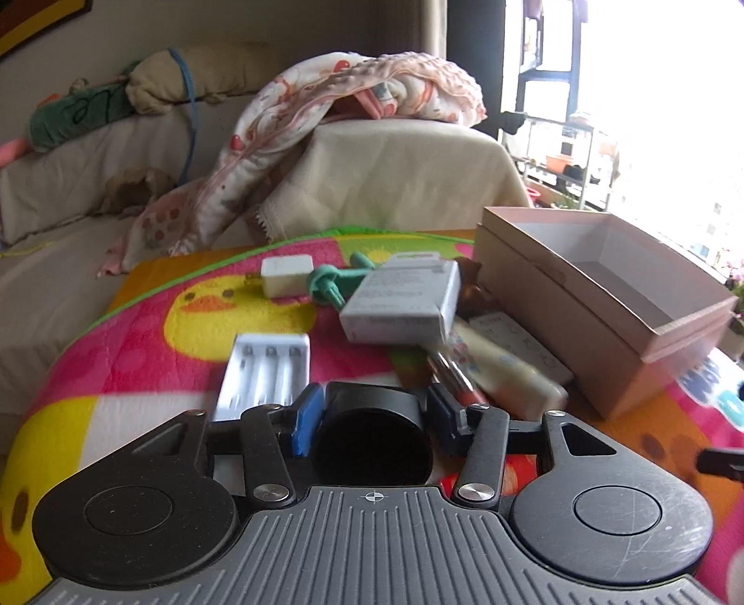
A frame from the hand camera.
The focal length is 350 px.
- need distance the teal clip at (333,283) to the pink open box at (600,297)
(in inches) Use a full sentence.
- The vector from the teal clip at (333,283) to the pink open box at (600,297) has a length of 7.4 inches.
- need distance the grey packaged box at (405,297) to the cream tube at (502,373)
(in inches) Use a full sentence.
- The vector from the grey packaged box at (405,297) to the cream tube at (502,373) has a length of 3.0 inches.
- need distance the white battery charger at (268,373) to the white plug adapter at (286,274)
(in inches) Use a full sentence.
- The vector from the white battery charger at (268,373) to the white plug adapter at (286,274) has a length of 3.9 inches.
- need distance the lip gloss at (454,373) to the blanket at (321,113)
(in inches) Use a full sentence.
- The vector from the lip gloss at (454,373) to the blanket at (321,113) has a length of 13.8 inches.
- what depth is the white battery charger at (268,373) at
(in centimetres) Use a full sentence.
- The white battery charger at (268,373) has a depth from the camera of 19.2 centimetres.
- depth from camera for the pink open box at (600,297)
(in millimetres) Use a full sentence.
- The pink open box at (600,297) sits 176 millimetres from the camera.
